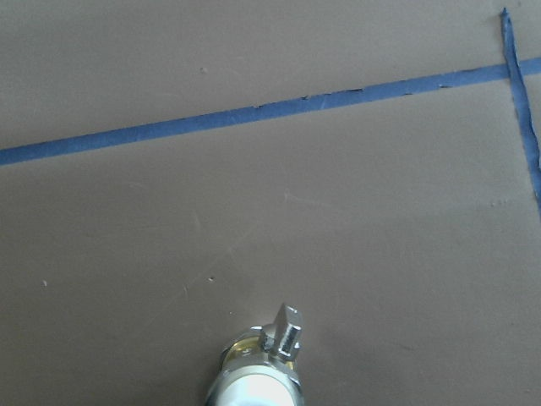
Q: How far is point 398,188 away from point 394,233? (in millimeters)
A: 28 millimeters
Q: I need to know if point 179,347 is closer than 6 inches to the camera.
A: no
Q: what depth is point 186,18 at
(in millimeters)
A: 253 millimeters
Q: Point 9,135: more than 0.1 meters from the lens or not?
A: yes
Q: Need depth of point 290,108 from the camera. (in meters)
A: 0.250 meters
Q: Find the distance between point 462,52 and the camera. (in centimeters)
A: 25.3 centimeters
